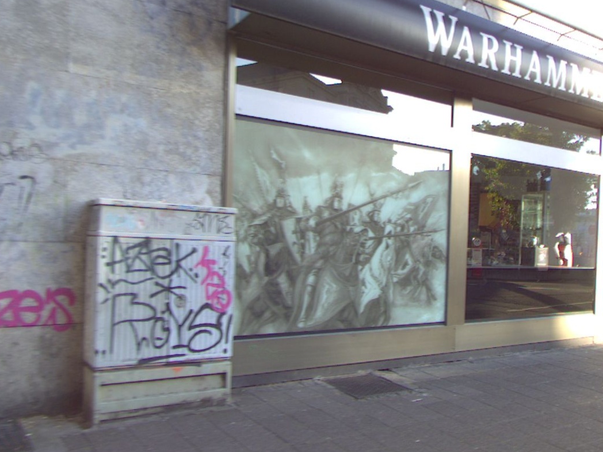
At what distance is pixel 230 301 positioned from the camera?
5020 mm

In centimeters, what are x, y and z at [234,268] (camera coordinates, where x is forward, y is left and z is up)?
(514, 61, -37)

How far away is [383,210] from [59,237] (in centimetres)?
329

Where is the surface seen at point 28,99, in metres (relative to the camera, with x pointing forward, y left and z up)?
(4.16, 1.99, 0.88)

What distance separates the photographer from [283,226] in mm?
5419

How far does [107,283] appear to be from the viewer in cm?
413

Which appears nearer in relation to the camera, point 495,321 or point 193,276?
point 193,276

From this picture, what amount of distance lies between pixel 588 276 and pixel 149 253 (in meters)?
6.69

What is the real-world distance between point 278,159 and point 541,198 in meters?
5.41

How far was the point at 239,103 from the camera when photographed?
5073 mm

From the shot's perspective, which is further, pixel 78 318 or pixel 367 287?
pixel 367 287

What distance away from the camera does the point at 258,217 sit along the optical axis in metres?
5.28

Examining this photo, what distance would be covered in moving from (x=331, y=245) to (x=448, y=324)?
6.41 feet

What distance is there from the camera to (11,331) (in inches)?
161

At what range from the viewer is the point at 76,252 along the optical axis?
437cm

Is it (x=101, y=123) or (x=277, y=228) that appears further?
(x=277, y=228)

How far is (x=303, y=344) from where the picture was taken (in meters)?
5.50

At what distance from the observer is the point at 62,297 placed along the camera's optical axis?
4293 mm

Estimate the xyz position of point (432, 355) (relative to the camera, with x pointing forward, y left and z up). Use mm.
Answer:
(6470, -1509, -1432)

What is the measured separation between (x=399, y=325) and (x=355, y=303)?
0.60 metres

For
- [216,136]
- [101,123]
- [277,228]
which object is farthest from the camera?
[277,228]

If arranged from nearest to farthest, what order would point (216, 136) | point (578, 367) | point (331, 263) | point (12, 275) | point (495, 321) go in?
1. point (12, 275)
2. point (216, 136)
3. point (331, 263)
4. point (578, 367)
5. point (495, 321)

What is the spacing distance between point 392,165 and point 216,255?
94.7 inches
